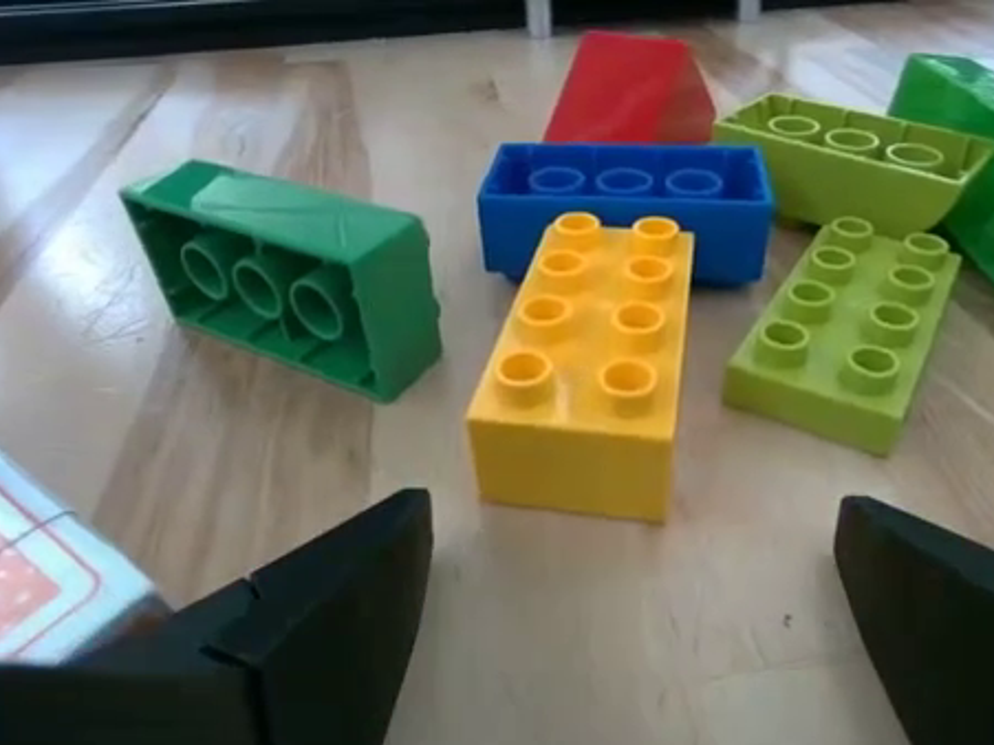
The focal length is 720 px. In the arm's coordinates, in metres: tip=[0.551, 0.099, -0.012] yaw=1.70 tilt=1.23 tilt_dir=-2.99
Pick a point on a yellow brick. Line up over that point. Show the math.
Yellow brick: at (580, 362)
Going straight down, the gripper lands at: (639, 520)
Error right in the image ≈ -0.008 m
Error up in the image ≈ 0.020 m
Image right, in the arm's axes = (cos(yaw), sin(yaw)) = (cos(1.70), sin(1.70)) = (-0.129, 0.992)
Image up, in the arm's axes = (-sin(yaw), cos(yaw)) = (-0.992, -0.129)
Move = error right × image right + error up × image up = -0.008 × (-0.129, 0.992) + 0.020 × (-0.992, -0.129) = (-0.019, -0.011) m
Goal = tip + move = (0.551, 0.099) + (-0.019, -0.011) = (0.532, 0.088) m
Length of the move = √((-0.019)² + (-0.011)²) = 0.022 m
Lined up before moving (within 0.02 m)? 0.022 ≥ 0.02, so no
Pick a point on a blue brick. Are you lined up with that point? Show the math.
Blue brick: at (622, 203)
Going straight down, the gripper lands at: (639, 520)
Error right in the image ≈ 0.001 m
Error up in the image ≈ 0.068 m
Image right, in the arm's axes = (cos(yaw), sin(yaw)) = (cos(1.70), sin(1.70)) = (-0.129, 0.992)
Image up, in the arm's axes = (-sin(yaw), cos(yaw)) = (-0.992, -0.129)
Move = error right × image right + error up × image up = 0.001 × (-0.129, 0.992) + 0.068 × (-0.992, -0.129) = (-0.068, -0.008) m
Goal = tip + move = (0.551, 0.099) + (-0.068, -0.008) = (0.483, 0.091) m
Length of the move = √((-0.068)² + (-0.008)²) = 0.068 m
Lined up (within 0.02 m)? 0.068 ≥ 0.02, so no
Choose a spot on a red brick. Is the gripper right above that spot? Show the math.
Red brick: at (631, 93)
Going straight down, the gripper lands at: (639, 520)
Error right in the image ≈ 0.006 m
Error up in the image ≈ 0.126 m
Image right, in the arm's axes = (cos(yaw), sin(yaw)) = (cos(1.70), sin(1.70)) = (-0.129, 0.992)
Image up, in the arm's axes = (-sin(yaw), cos(yaw)) = (-0.992, -0.129)
Move = error right × image right + error up × image up = 0.006 × (-0.129, 0.992) + 0.126 × (-0.992, -0.129) = (-0.126, -0.010) m
Goal = tip + move = (0.551, 0.099) + (-0.126, -0.010) = (0.425, 0.089) m
Length of the move = √((-0.126)² + (-0.010)²) = 0.126 m
Lined up (within 0.02 m)? 0.126 ≥ 0.02, so no
